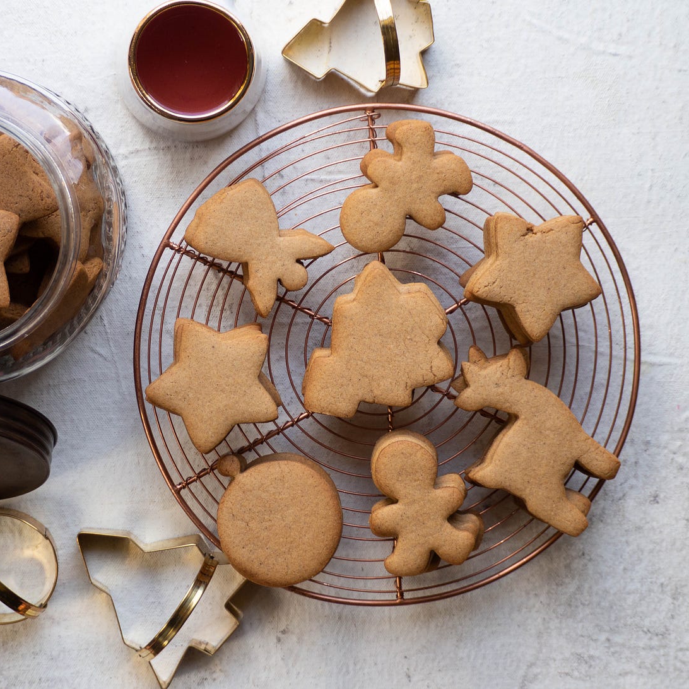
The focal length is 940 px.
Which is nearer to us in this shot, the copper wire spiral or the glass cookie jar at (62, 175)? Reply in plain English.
That's the glass cookie jar.

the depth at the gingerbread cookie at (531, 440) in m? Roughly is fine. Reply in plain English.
It's 0.55 meters away.

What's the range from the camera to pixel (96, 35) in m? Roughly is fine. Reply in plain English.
I'd estimate 0.60 meters.

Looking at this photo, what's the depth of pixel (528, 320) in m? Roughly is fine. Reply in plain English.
Approximately 0.55 meters.

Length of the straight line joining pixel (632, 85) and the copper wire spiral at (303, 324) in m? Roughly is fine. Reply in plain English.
That's roughly 0.26 meters.

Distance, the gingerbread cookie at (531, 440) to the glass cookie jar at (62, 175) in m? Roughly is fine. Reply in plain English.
Looks like 0.31 meters.

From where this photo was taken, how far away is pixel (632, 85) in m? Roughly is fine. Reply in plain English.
Around 0.60 meters.

